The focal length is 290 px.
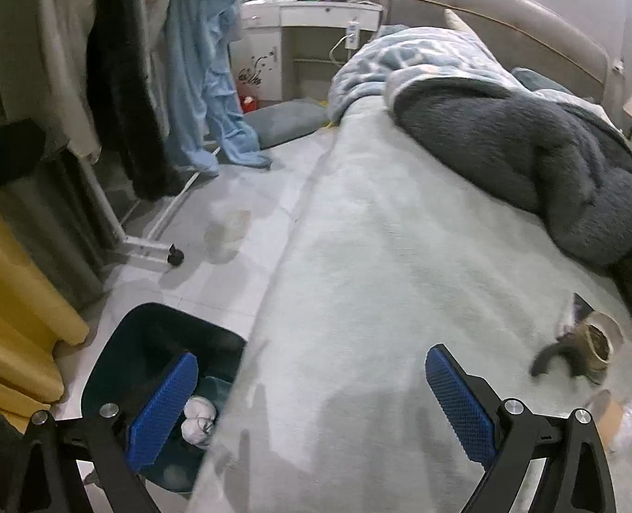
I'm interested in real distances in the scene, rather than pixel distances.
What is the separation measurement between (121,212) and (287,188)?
613 millimetres

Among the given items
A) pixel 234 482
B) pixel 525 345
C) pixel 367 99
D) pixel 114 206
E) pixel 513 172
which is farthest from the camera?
pixel 114 206

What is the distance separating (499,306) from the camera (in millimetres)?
184

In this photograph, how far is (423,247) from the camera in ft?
0.733

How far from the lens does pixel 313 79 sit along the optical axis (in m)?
1.533

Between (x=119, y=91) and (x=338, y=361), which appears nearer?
(x=338, y=361)

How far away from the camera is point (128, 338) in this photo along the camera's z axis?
34.2 centimetres

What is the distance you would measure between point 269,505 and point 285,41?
1.686 metres

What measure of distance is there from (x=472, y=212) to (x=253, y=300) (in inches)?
22.26

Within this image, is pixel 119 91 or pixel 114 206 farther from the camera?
pixel 114 206

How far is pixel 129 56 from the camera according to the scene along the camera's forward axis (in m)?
0.306

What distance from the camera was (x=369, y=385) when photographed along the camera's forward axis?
0.151 metres

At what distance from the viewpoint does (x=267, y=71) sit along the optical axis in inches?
50.88

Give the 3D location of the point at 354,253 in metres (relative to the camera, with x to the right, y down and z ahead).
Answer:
(0.031, -0.002, 0.227)

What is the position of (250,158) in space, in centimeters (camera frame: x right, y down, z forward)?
(-26.7, -40.6, 110.1)

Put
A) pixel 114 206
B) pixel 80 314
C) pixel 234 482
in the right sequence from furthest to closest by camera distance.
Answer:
1. pixel 114 206
2. pixel 80 314
3. pixel 234 482

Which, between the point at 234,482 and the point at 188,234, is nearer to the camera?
the point at 234,482

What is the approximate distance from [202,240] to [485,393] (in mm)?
860

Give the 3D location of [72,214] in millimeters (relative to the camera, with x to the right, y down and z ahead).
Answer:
(-681, -126, 572)

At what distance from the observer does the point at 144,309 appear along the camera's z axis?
1.159ft

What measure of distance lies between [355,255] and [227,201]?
2.706 feet

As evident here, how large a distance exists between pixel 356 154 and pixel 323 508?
35.8cm

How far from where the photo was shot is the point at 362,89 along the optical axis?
0.545 meters
